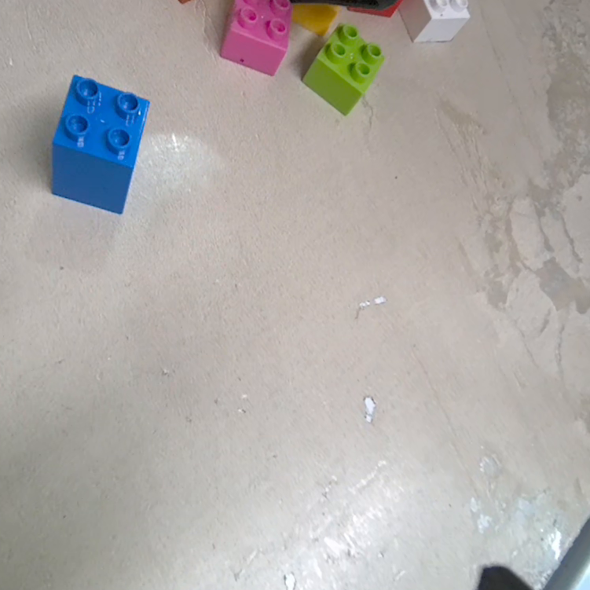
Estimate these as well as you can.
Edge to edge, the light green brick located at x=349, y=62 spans 3.1 cm.
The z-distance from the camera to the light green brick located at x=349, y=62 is 28.1 cm.
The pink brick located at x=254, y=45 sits 27.2 cm from the camera.
